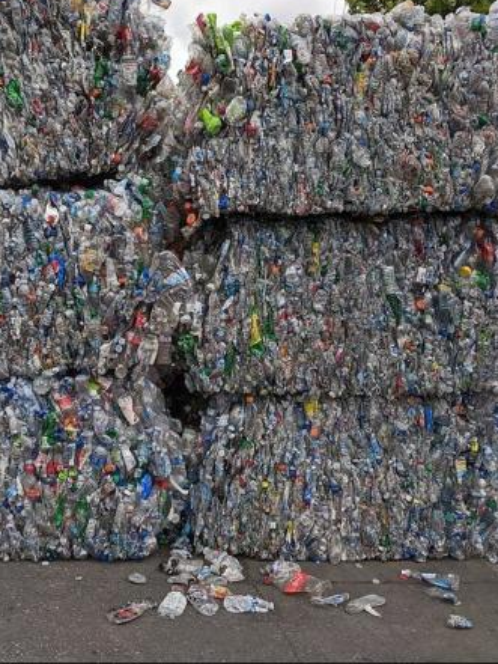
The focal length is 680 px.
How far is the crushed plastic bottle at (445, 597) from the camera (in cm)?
300.2
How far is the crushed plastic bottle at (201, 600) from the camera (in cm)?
293.0
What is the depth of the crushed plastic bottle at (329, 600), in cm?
294.5
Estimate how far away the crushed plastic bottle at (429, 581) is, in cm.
311.3
